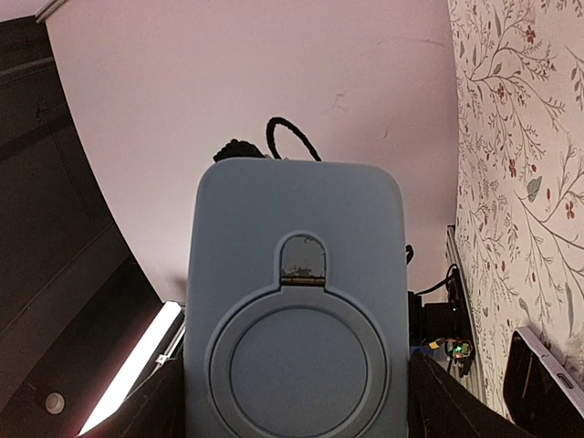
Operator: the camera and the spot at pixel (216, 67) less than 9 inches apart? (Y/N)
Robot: N
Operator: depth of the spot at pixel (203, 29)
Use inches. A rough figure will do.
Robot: The spot at pixel (203, 29) sits about 20 inches away.
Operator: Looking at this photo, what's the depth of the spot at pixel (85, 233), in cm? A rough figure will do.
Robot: Looks like 247 centimetres.
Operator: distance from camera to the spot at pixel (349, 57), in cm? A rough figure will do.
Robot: The spot at pixel (349, 57) sits about 49 centimetres away.
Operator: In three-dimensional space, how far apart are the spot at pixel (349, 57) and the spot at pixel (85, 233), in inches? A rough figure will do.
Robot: 113 inches or so.
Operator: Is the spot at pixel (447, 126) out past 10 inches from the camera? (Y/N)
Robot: Y
